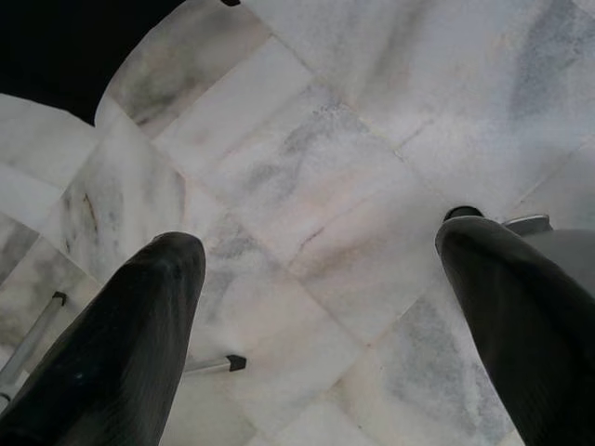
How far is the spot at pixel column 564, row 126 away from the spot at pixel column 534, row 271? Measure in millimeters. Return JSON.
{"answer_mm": 618}
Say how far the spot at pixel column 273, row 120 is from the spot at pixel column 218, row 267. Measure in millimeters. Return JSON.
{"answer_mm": 289}
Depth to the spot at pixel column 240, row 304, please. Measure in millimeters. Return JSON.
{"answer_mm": 705}
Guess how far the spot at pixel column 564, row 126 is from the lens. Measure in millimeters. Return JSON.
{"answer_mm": 557}
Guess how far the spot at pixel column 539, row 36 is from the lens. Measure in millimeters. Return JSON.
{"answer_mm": 561}
